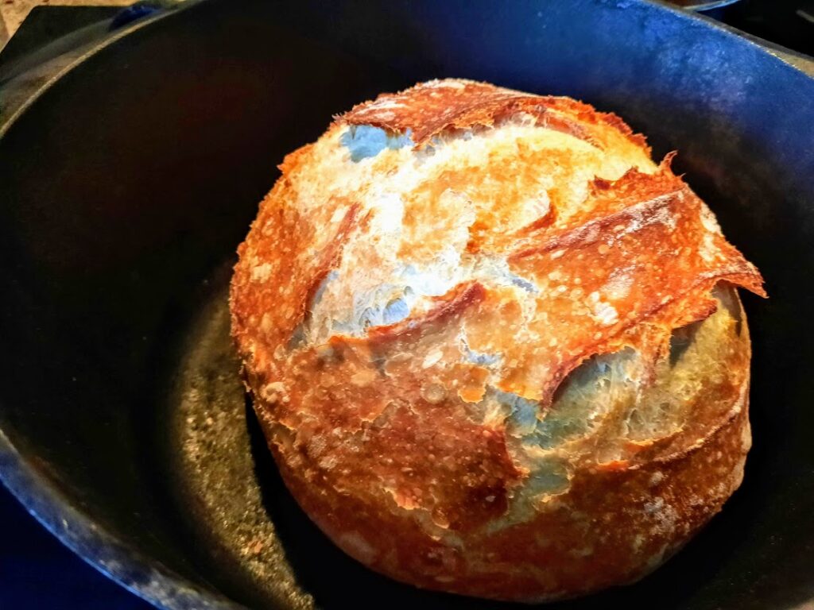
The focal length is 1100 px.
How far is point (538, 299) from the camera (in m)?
0.391
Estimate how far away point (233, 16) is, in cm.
51.0
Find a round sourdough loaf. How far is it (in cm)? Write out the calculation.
Position in the image: (495, 344)
Edges: (300, 148), (690, 535)
Size in the image = √((690 − 300)² + (535 − 148)²) = 549 px
True size ≈ 20.0 cm
Distance = focal length × true size / size in the image = 1100 × 20.0 / 549 = 40.1 cm
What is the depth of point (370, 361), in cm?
39.8
